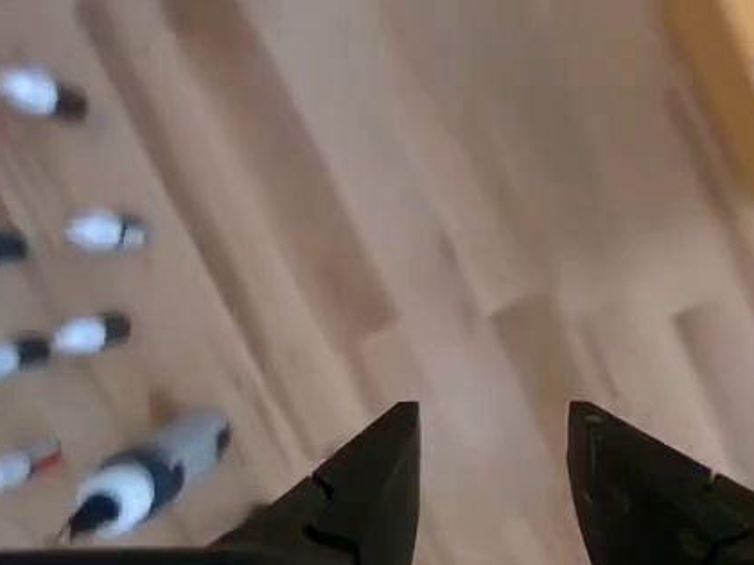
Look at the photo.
<question>From the camera's view, if the gripper moved a little rightward, would the space between it and the tiny white-capped bottle @ (105, 232) get larger or smaller?</question>
<answer>larger</answer>
<question>Would the tiny white-capped bottle @ (105, 232) have to move leftward in the picture to reach its centre?</question>
<answer>no</answer>
